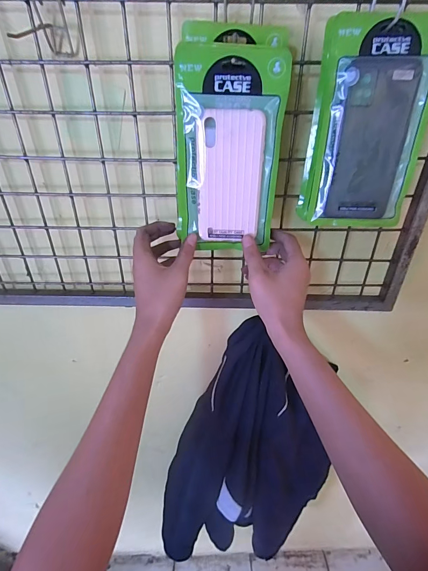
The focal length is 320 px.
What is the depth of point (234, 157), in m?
0.344
